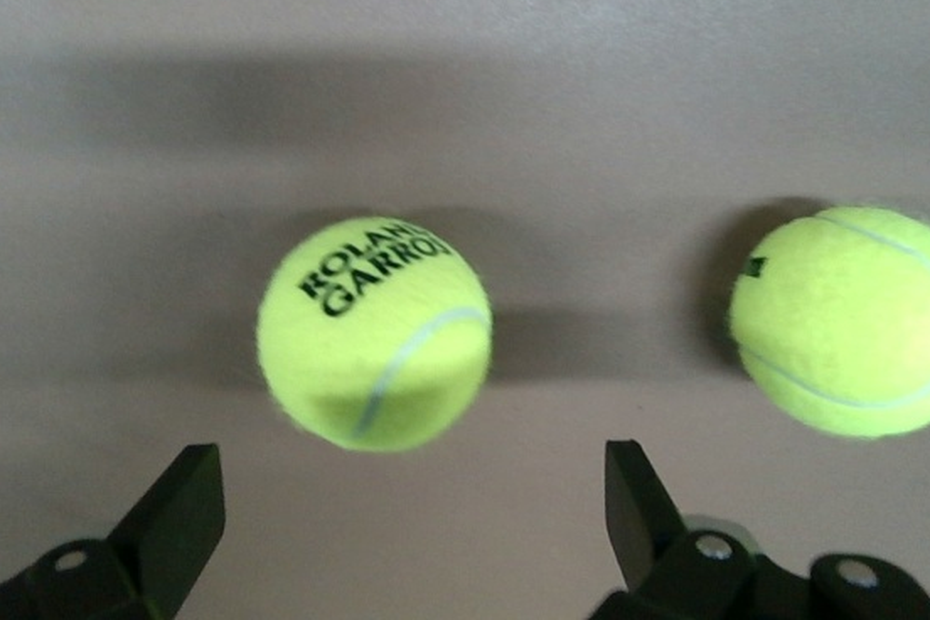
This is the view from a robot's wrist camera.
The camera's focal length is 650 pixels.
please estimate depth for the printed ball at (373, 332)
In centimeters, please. about 16.6 cm
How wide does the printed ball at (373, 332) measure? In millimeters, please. about 66 mm
